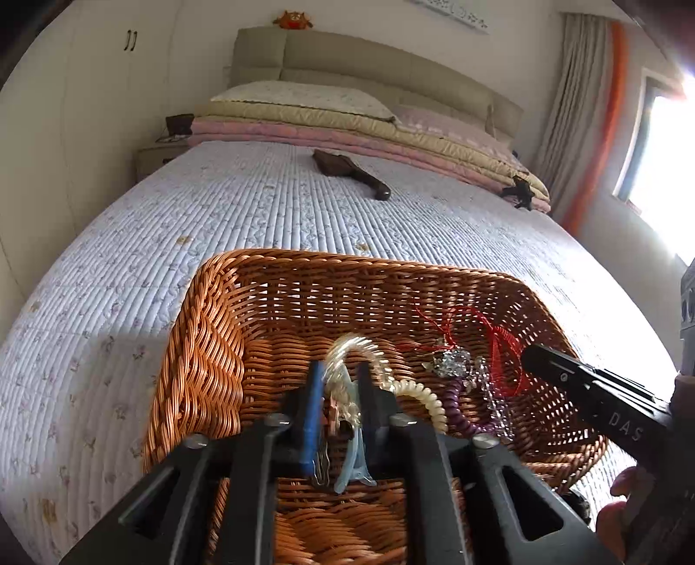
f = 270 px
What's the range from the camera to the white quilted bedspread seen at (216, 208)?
Approximately 34.8 centimeters.
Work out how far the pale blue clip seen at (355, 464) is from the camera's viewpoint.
Approximately 12.2 centimeters.
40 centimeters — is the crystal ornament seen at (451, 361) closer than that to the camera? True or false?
True.
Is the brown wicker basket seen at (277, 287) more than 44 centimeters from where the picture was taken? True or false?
False.
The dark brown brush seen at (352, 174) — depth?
Approximately 58.5 centimeters.
